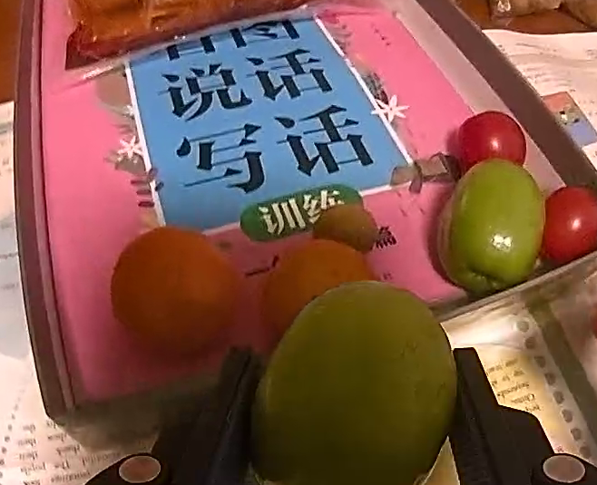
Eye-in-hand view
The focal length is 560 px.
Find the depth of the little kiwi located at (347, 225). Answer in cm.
It's about 20.4 cm away.
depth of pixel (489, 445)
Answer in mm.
Depth: 84 mm.
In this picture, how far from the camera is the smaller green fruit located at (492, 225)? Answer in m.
0.185 m or so.
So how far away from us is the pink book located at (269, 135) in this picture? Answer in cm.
It's 25.2 cm away.
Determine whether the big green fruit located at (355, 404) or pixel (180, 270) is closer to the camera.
The big green fruit located at (355, 404) is closer to the camera.
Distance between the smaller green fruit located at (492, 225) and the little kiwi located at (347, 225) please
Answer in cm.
Straight line: 5.2 cm.
